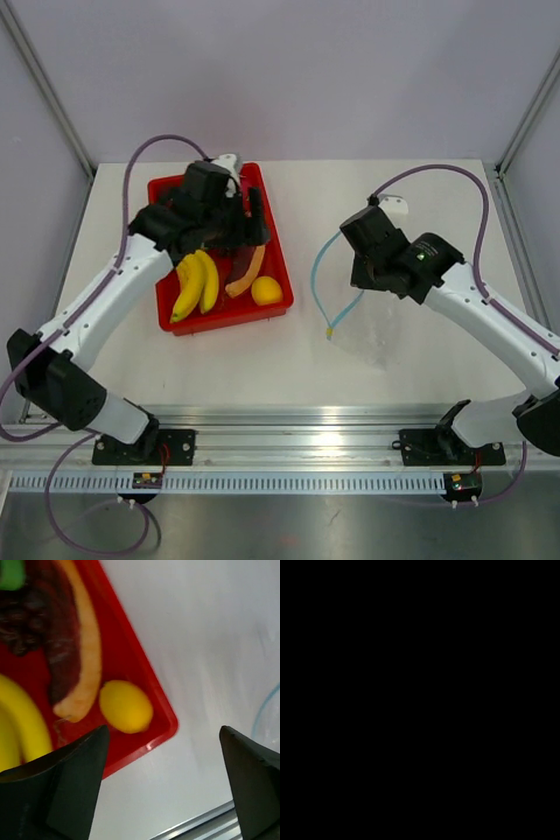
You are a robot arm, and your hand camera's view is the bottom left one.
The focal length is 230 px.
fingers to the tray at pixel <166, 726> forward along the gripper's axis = 4 in
